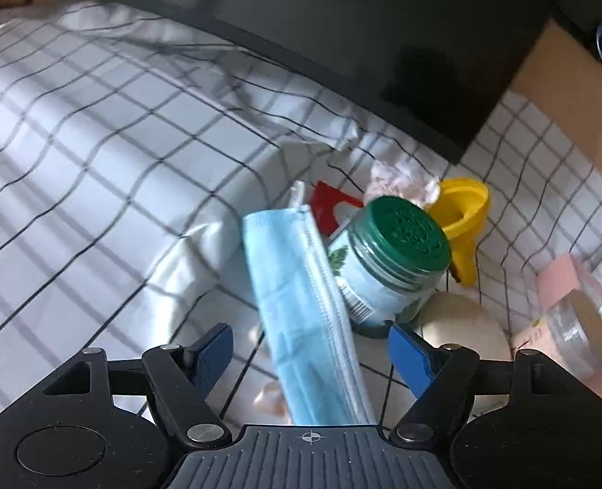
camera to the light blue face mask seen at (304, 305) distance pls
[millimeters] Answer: It's about 202 mm away.
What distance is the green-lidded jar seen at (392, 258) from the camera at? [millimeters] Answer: Maybe 199 mm.
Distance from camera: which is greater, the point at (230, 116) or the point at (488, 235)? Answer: the point at (488, 235)
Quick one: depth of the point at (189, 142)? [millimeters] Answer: Somewhere near 255 mm.
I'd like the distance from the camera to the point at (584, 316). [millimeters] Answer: Roughly 208 mm from the viewpoint.
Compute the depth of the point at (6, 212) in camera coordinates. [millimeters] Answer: The point at (6, 212) sits about 187 mm away.
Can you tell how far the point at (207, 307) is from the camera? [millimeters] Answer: Estimated at 215 mm.
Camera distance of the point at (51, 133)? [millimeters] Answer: That's 221 mm.
